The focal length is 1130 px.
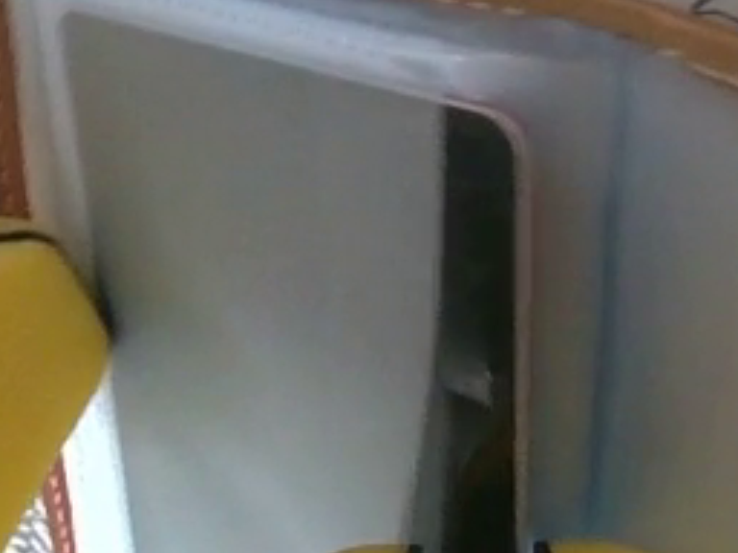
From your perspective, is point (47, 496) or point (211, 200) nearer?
point (211, 200)

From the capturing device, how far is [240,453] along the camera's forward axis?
0.119m

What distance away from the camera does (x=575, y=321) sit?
0.083 metres

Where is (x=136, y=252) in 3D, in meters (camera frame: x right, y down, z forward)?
(-0.024, -0.003, 0.120)

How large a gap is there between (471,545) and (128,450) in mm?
56

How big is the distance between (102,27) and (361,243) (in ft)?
0.126

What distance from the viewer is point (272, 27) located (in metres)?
0.094

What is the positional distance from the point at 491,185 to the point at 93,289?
0.063 m

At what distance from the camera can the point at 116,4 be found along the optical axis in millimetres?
110

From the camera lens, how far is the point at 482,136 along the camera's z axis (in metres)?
0.080

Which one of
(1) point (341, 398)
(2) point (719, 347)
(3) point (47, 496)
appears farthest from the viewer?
(3) point (47, 496)

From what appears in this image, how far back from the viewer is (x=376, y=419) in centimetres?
10.1

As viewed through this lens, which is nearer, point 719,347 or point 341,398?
point 719,347

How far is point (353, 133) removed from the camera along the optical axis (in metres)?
0.090

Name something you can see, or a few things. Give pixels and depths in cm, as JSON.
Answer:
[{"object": "credit card", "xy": [479, 309], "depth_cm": 8.7}]

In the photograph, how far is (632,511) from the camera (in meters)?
0.087

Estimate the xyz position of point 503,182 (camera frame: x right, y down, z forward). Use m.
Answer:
(0.010, -0.007, 0.080)

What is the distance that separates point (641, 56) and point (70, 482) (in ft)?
0.384
